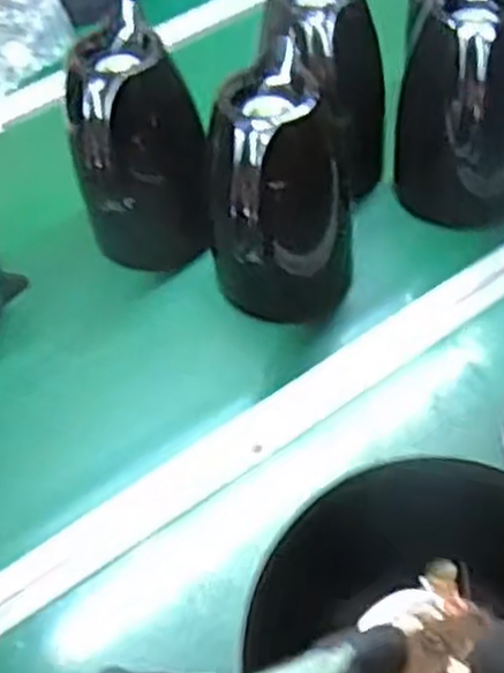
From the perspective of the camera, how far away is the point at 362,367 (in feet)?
2.488

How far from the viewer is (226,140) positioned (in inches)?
26.31

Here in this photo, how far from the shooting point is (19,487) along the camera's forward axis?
72.3 cm

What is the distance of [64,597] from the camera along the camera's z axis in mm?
648

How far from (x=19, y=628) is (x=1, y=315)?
0.310 m

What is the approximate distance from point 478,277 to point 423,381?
134 mm

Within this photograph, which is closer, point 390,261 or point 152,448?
point 152,448

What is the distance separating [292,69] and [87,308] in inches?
11.70

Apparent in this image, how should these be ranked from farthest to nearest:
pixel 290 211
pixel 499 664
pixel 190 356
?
pixel 190 356 > pixel 290 211 > pixel 499 664

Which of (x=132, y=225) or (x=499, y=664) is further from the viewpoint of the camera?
(x=132, y=225)

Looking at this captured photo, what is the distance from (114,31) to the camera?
0.766 metres

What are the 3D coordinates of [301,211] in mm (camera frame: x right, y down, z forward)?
(42, -103, 726)

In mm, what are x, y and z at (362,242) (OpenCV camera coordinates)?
(109, -91, 851)

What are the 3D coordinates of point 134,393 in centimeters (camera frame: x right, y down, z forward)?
(-10.4, 5.1, 77.3)

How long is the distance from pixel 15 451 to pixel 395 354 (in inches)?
13.27

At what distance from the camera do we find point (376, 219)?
2.860ft

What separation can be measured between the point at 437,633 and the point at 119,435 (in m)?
0.472

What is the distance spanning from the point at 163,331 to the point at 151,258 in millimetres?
81

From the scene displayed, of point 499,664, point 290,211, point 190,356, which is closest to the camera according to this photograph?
point 499,664

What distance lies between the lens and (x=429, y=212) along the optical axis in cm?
86.9

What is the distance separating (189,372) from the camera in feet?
2.565

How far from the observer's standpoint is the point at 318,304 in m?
0.790
